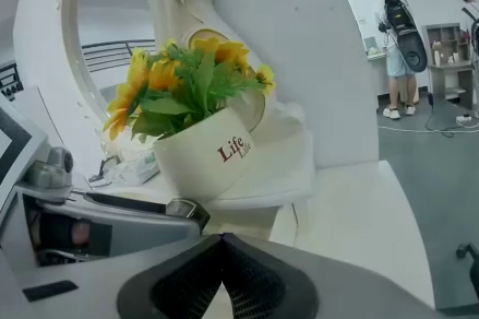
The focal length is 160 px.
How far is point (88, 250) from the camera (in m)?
0.072
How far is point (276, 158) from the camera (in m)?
0.189
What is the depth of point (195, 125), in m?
0.157
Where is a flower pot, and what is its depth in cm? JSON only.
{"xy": [205, 158], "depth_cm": 16.0}
